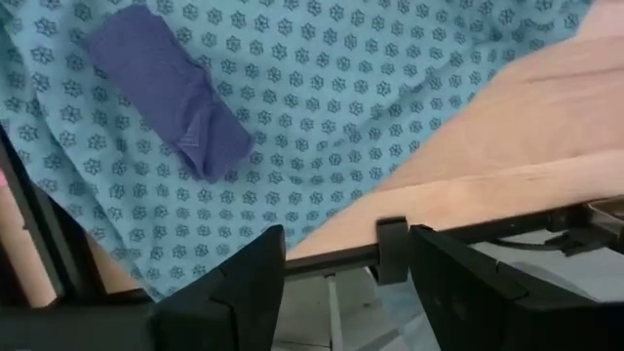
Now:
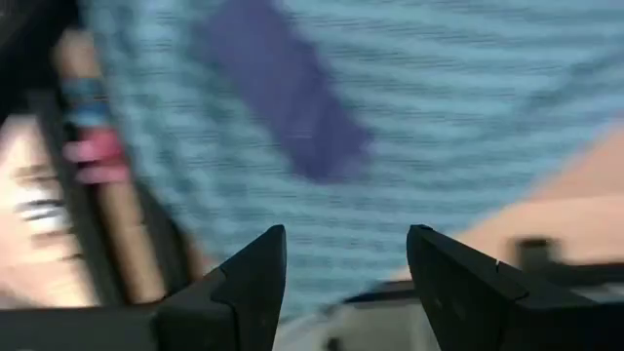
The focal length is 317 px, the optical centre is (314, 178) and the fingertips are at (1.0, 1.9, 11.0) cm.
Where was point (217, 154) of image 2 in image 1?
[111, 158]
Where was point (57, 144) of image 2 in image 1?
out of view
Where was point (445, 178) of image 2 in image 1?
[318, 174]
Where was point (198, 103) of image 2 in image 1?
[86, 110]
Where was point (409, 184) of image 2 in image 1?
[288, 180]
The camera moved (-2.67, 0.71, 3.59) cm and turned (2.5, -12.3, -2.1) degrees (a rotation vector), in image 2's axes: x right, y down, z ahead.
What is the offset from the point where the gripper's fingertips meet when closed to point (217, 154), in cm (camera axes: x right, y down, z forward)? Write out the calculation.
Match in image 1: (111, 158)
Lens distortion: small, but there's too little parallax to triangulate reliably
Estimated depth ≈ 19.3 cm
Right of the camera = (x - centre x) * depth / focal length = (217 - 314) * 19.3 / 317 = -5.9 cm
Down from the camera = (y - centre y) * depth / focal length = (154 - 178) * 19.3 / 317 = -1.5 cm
Offset = (right, down, depth) - fingertips = (-5.9, -1.5, 19.3) - (1.0, 1.9, 11.0) = (-6.9, -3.4, 8.3) cm
Between the fingers? no
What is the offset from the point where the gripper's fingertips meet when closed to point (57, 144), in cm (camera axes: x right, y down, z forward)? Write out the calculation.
Match in image 1: out of view, so can't triangulate
Estimated depth ≈ 21.0 cm
Right of the camera ≈ -17.3 cm
Down from the camera ≈ -2.3 cm
Offset = (right, down, depth) - fingertips = (-17.3, -2.3, 21.0) - (1.0, 1.9, 11.0) = (-18.3, -4.2, 10.0) cm
Between the fingers? no
